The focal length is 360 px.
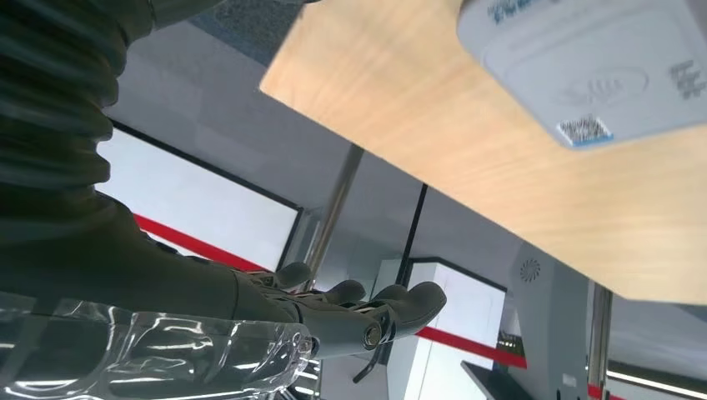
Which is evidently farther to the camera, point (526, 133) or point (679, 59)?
point (526, 133)

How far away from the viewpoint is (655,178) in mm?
272

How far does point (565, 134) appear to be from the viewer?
0.213m

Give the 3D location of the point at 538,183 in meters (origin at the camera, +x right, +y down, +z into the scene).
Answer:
(0.170, -0.019, 0.328)

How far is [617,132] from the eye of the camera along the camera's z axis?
19.8cm

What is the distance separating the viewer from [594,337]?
1.621 m

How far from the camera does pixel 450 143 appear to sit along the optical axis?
312 millimetres

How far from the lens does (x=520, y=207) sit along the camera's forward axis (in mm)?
379

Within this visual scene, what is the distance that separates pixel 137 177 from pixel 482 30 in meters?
2.814

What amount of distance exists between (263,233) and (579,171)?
2.676 metres

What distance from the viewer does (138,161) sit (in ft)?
8.250

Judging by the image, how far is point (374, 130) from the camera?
1.071 feet

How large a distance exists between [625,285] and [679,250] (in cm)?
15.5

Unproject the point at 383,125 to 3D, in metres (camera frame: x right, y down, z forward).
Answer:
(0.027, -0.070, 0.318)

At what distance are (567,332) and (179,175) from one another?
2.517 metres

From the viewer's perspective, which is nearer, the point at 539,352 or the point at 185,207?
the point at 539,352

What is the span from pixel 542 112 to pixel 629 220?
0.216 meters

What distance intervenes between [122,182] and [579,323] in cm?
274.2

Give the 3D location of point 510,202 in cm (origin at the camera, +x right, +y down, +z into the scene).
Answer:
(16.5, -0.3, 37.5)

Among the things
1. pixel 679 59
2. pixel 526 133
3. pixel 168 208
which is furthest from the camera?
pixel 168 208

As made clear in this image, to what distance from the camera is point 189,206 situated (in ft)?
8.579

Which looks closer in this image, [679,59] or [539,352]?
[679,59]

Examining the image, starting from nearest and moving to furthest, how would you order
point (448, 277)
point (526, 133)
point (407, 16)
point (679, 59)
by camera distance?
point (679, 59), point (407, 16), point (526, 133), point (448, 277)
